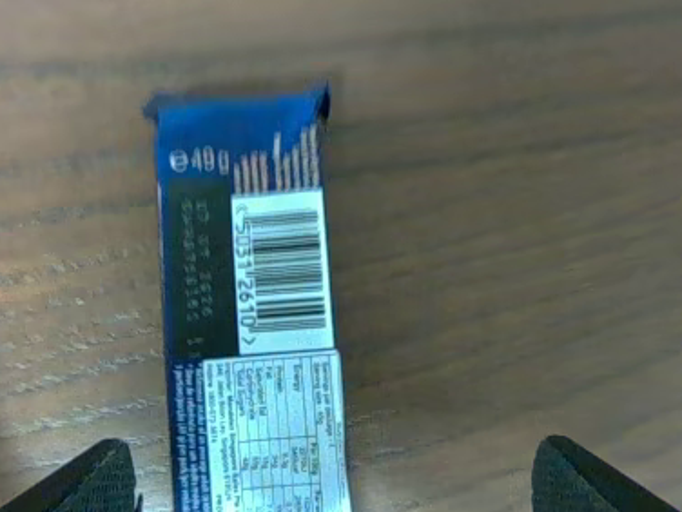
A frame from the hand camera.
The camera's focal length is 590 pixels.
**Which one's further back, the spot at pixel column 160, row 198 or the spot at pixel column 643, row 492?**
The spot at pixel column 160, row 198.

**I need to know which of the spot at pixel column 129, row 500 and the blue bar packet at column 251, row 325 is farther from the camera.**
The blue bar packet at column 251, row 325.

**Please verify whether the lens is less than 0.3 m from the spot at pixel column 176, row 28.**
Yes.

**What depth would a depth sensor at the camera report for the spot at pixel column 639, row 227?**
0.133 m.

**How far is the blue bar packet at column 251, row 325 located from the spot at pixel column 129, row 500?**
0.038 m.

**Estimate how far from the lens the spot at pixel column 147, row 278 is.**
0.126 m.

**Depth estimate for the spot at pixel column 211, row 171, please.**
0.120 m.

